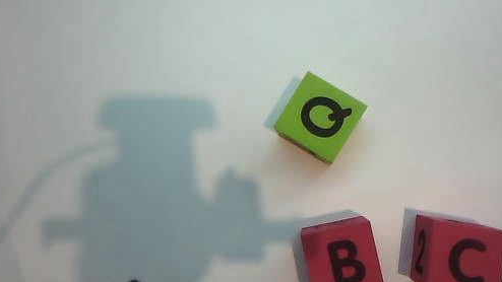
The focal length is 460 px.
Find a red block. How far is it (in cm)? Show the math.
Pixel: (339, 248)
Edge pixels: (307, 268), (376, 254)
Size in pixels = √((376 - 307)² + (268 - 254)²) = 70 px
True size ≈ 4.9 cm
Distance from the camera = focal length · true size / size in pixels = 460 · 4.9 / 70 = 32.2 cm
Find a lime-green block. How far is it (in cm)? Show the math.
Pixel: (319, 118)
Edge pixels: (290, 99), (348, 135)
Size in pixels = √((348 - 290)² + (135 - 99)²) = 68 px
True size ≈ 5.0 cm
Distance from the camera = focal length · true size / size in pixels = 460 · 5.0 / 68 = 33.8 cm
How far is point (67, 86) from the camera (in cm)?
40.3
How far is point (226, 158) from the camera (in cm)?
38.7
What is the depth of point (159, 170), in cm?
38.9
